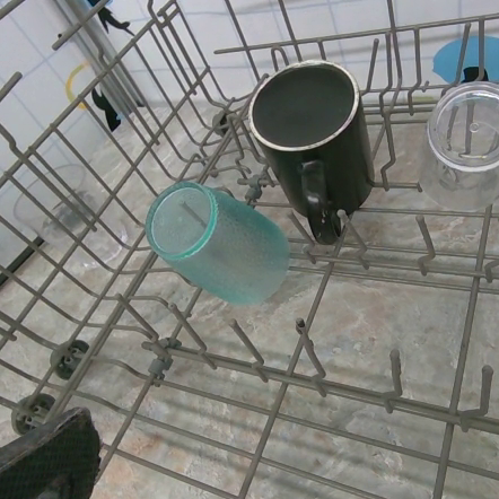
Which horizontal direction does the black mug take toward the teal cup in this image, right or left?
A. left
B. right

A

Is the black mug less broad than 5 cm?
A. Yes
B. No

B

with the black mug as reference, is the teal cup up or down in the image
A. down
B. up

A

